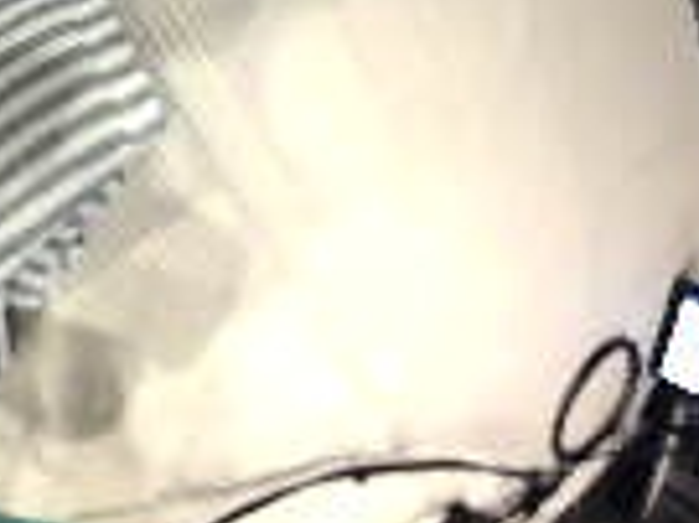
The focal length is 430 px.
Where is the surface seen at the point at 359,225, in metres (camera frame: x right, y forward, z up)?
(0.006, 0.236, 0.020)

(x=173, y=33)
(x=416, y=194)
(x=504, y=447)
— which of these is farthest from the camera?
(x=504, y=447)

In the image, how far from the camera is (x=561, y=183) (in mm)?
319

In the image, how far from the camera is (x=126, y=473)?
18.8cm

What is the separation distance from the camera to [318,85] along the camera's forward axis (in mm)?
212

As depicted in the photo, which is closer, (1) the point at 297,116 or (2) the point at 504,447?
(1) the point at 297,116

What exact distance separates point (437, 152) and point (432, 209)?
35mm

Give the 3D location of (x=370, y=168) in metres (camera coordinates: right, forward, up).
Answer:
(0.012, 0.233, 0.052)

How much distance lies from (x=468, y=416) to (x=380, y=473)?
86 mm

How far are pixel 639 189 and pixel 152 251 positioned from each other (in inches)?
18.39

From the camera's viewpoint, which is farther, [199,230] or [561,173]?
[561,173]

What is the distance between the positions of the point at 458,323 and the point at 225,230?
0.166 m

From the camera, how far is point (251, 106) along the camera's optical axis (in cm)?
19.8

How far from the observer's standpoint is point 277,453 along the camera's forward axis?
0.756 feet

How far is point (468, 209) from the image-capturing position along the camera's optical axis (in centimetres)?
27.1

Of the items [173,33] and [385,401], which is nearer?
[173,33]

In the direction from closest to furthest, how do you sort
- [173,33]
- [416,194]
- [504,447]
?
[173,33] < [416,194] < [504,447]

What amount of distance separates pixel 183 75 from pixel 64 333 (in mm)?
133

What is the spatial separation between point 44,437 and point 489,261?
0.293 meters

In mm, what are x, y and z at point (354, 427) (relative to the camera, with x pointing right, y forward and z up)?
(4, 254, -104)

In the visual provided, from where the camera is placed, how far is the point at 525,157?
0.956ft

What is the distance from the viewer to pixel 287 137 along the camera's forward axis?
209 mm

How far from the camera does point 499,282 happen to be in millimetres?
296
